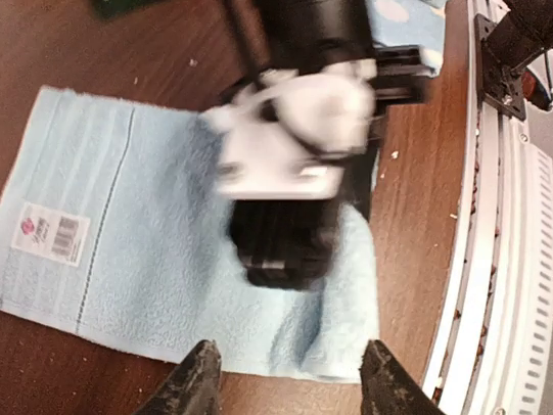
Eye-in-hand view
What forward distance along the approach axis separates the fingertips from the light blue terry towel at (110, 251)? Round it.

To be level with the light blue terry towel at (110, 251), the gripper must still advance 9 centimeters.

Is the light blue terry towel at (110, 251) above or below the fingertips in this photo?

The light blue terry towel at (110, 251) appears above the fingertips in the photo.

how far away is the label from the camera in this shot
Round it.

From the viewpoint of this photo, the label is 18 centimeters away.

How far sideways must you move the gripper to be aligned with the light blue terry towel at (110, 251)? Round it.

The left/right gap between the gripper fingers and the light blue terry towel at (110, 251) measures 11 centimeters left.

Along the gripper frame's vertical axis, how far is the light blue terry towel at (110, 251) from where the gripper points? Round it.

The TCP, moving up or down in gripper coordinates to center on the light blue terry towel at (110, 251), needs to go 3 centimeters down.

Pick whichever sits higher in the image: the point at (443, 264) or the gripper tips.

In the image, the point at (443, 264) appears higher than the gripper tips.

